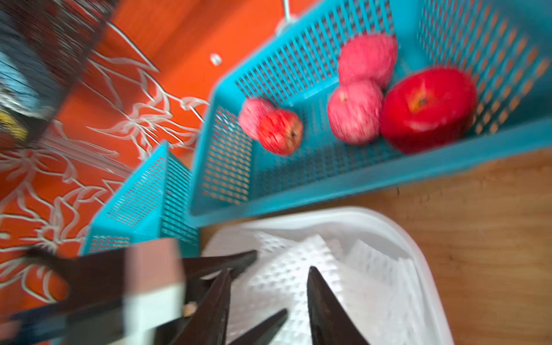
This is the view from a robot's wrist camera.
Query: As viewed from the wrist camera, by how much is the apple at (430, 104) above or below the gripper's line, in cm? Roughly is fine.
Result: 6 centimeters up
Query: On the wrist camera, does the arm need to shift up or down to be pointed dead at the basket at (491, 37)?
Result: up
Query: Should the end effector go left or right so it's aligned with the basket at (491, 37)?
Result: right
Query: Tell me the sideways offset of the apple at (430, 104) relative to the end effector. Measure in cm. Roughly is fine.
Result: 13 centimeters to the right
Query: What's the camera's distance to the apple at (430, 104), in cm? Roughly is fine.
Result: around 16 centimeters
